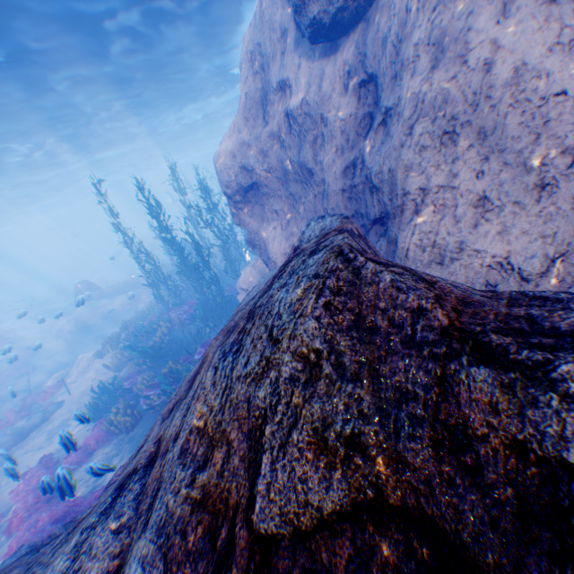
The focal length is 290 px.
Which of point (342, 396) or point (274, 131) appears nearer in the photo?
point (342, 396)

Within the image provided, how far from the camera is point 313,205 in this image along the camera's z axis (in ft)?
26.4

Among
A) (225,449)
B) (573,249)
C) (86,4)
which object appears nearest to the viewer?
(225,449)

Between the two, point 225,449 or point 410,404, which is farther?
point 225,449

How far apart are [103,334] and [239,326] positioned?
30035 mm

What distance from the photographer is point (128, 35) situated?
1159 cm

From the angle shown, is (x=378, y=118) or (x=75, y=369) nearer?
(x=378, y=118)

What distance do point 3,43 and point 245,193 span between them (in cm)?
914

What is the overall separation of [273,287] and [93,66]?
16.5 meters

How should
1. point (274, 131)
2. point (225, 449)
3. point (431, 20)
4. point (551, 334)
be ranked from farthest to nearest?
1. point (274, 131)
2. point (431, 20)
3. point (225, 449)
4. point (551, 334)

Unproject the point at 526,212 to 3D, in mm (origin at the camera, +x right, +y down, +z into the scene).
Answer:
(3234, -1013, 3883)

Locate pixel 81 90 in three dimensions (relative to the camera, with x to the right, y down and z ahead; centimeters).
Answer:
(-1019, -975, 1421)

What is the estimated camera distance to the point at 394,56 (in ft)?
16.8

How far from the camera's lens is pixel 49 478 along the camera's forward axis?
6.02m

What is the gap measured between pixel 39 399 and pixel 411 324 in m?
20.1

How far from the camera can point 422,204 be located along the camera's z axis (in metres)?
4.53

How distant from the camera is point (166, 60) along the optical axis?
14906 mm

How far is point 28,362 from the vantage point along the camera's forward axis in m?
22.9

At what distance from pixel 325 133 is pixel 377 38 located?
6.44 feet

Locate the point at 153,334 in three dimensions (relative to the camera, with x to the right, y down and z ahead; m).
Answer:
(-6.95, 2.46, 14.97)

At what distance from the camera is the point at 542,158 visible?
378 cm

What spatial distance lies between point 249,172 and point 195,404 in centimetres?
818

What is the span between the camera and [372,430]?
1.62 meters
